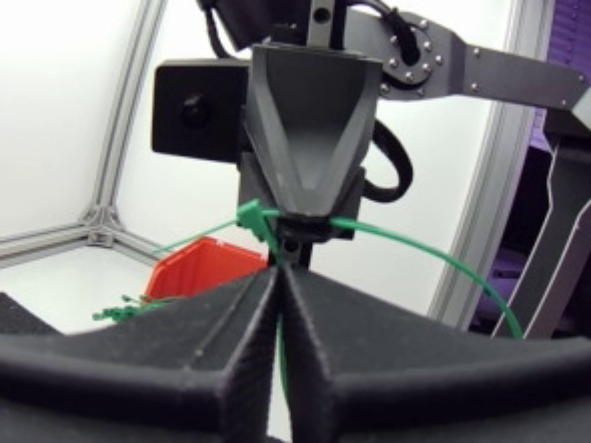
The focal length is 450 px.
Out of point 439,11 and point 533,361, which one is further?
point 439,11

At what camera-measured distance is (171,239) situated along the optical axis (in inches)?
36.20

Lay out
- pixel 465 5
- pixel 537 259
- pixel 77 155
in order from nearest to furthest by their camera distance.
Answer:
1. pixel 537 259
2. pixel 465 5
3. pixel 77 155

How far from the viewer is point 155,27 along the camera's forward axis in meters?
0.847

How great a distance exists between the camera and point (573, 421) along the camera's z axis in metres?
0.038

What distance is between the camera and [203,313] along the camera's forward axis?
0.225 ft

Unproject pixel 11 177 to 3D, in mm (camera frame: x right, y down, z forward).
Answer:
(-486, -60, 666)

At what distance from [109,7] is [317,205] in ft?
2.724

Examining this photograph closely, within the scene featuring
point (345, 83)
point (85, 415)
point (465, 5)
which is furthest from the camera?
point (465, 5)

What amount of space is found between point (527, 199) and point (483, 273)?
866mm

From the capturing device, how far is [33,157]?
70.3 centimetres

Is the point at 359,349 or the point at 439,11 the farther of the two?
the point at 439,11

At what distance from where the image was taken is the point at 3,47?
548mm

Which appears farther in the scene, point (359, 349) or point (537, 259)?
point (537, 259)

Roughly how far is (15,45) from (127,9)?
298 mm

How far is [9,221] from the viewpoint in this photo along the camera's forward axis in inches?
27.28

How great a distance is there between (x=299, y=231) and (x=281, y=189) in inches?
0.49

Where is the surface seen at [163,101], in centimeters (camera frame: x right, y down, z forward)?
(-6.2, -5.5, 19.9)

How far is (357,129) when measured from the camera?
143 millimetres

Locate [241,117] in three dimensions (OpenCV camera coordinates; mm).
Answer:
(-24, -46, 196)

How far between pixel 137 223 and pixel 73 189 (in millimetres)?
158

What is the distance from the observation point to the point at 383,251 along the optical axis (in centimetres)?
82.1

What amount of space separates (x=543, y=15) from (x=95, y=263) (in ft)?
3.125
